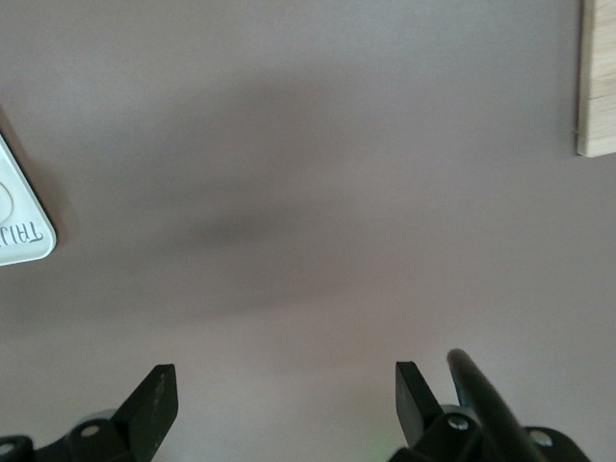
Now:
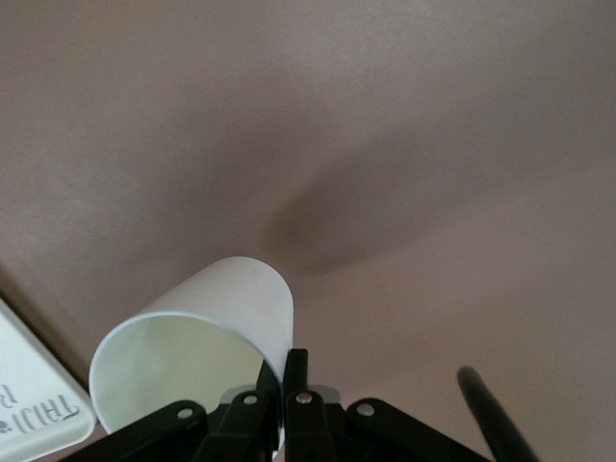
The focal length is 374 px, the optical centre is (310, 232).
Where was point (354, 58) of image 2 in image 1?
[271, 28]
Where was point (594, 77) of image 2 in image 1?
[420, 80]
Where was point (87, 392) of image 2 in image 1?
[51, 224]
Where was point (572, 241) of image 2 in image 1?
[398, 190]
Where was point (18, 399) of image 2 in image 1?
[0, 218]
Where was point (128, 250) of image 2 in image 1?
[100, 124]
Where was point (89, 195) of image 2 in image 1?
[81, 78]
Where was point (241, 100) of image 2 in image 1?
[194, 38]
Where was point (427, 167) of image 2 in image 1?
[309, 114]
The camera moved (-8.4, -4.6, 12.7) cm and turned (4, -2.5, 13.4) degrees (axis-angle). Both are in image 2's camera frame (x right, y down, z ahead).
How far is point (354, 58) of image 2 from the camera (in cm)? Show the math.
Match in image 1: (271, 28)
Lens distortion: small
Corrected for the turn = (271, 28) rotated by (-4, 2.5, -13.4) degrees = (247, 74)
Parallax in x = 247 - 354 = -107 px
Pixels from centre = 247 - 310 = -63 px
Depth = (focal length * move right - pixels from centre * move ahead) / parallax = (374 * (-8.4) - (-63) * 12.7) / (-107) = (-3141.6 - (-800.1)) / (-107) = -2341.5 / (-107) = 21.9 cm
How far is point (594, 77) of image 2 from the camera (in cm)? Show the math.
Match in image 1: (420, 80)
Lens distortion: small
Corrected for the turn = (420, 80) rotated by (-4, 2.5, -13.4) degrees = (400, 85)
Parallax in x = 400 - 594 = -194 px
Pixels from centre = 400 - 310 = 90 px
Depth = (focal length * move right - pixels from centre * move ahead) / parallax = (374 * (-8.4) - 90 * 12.7) / (-194) = (-3141.6 - 1143) / (-194) = -4284.6 / (-194) = 22.1 cm
